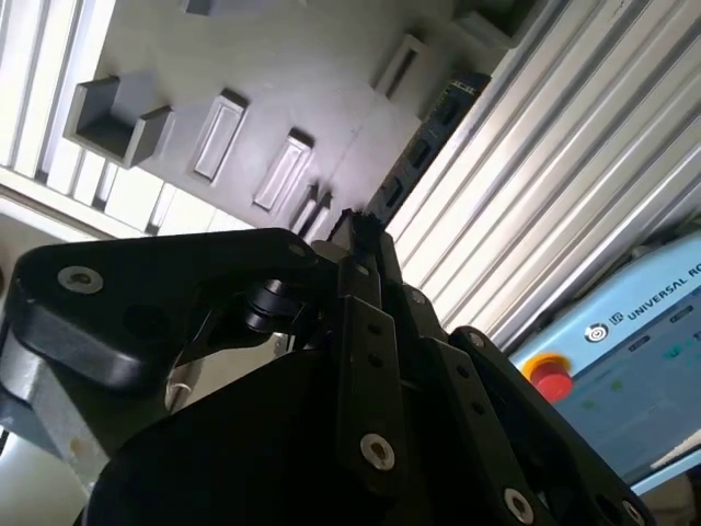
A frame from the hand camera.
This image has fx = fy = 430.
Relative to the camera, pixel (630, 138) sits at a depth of 11.3 in.
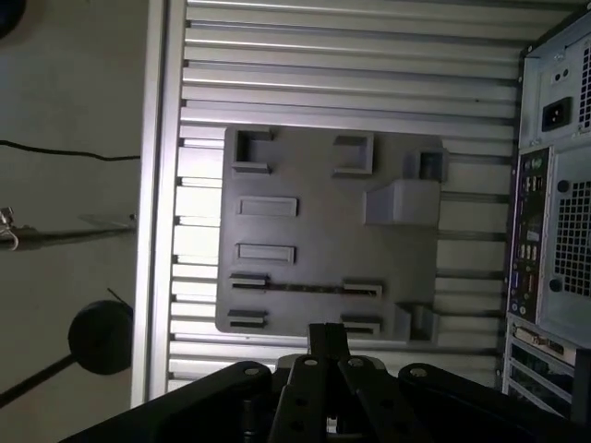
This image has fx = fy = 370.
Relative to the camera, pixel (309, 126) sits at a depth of 14.4 in.
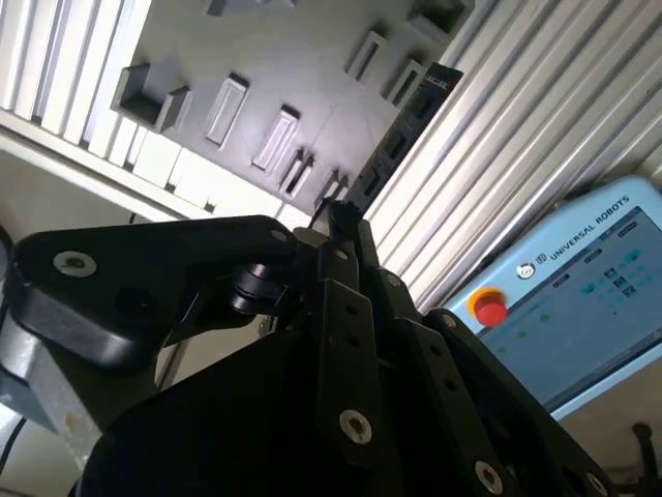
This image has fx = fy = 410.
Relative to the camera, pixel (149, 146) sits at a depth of 14.1 in.
